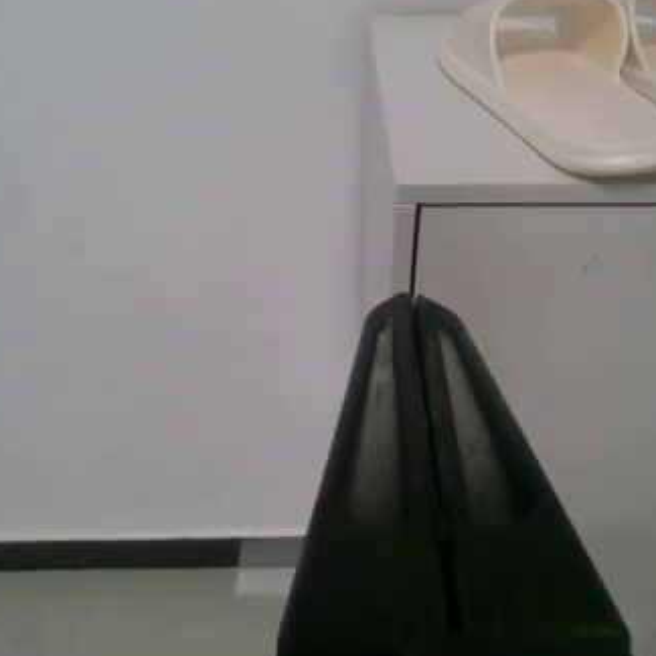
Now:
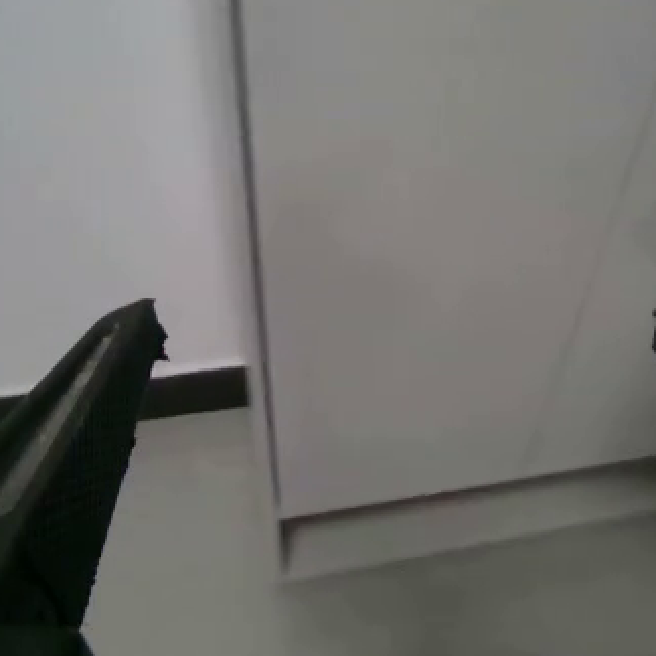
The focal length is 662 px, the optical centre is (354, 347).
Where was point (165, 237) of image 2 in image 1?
[312, 437]
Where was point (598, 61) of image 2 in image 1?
out of view
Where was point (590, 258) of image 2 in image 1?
out of view
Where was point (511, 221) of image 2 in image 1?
[614, 560]
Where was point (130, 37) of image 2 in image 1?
[316, 306]
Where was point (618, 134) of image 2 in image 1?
out of view
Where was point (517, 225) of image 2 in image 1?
[619, 562]
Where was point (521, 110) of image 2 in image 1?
[634, 503]
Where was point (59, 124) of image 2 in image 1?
[247, 357]
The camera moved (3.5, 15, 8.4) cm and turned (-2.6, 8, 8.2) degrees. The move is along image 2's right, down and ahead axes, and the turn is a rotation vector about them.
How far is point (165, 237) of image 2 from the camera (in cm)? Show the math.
In image 1: (312, 437)
Lens distortion: small
Corrected for the turn = (312, 437) rotated by (2.6, -8, -8.2) degrees = (230, 420)
Disparity in y = 420 − 237 = 183 px
Pixels from centre = 420 − 347 = 73 px
Depth = (focal length × move down − pixels from centre × move ahead) / disparity = (662 × 15 − 73 × 8.4) / 183 = (9930 − 613.2) / 183 = 9316.8 / 183 = 50.9 cm
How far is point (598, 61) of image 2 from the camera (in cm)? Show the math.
In image 1: out of view, so can't triangulate
Estimated depth ≈ 27.6 cm
